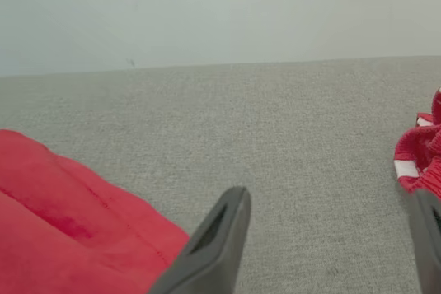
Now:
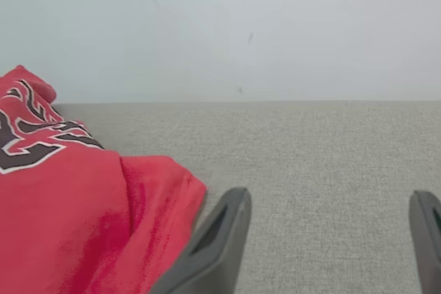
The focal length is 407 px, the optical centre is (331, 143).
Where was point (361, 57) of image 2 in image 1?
[258, 22]
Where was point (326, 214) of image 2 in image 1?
[197, 169]
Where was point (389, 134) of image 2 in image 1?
[271, 91]
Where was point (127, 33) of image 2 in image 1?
out of view
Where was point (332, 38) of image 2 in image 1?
[226, 3]
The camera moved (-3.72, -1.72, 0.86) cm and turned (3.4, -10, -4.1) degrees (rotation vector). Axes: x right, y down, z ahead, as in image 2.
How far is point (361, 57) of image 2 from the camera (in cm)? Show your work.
Match in image 1: (258, 22)
Lens distortion: small
Corrected for the turn = (258, 22) rotated by (-3.4, 10, 4.1) degrees = (338, 47)
Parallax in x = 338 - 361 = -23 px
Pixels from centre = 338 - 331 = 7 px
Depth = (focal length * move right - pixels from centre * move ahead) / parallax = (407 * (-3.72) - 7 * 0.86) / (-23) = (-1514.04 - 6.02) / (-23) = -1520.06 / (-23) = 66.1 cm
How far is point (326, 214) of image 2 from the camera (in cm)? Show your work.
Match in image 1: (197, 169)
Lens distortion: small
Corrected for the turn = (197, 169) rotated by (-3.4, 10, 4.1) degrees = (269, 185)
Parallax in x = 269 - 326 = -57 px
Pixels from centre = 269 - 331 = -62 px
Depth = (focal length * move right - pixels from centre * move ahead) / parallax = (407 * (-3.72) - (-62) * 0.86) / (-57) = (-1514.04 - (-53.32)) / (-57) = -1460.72 / (-57) = 25.6 cm
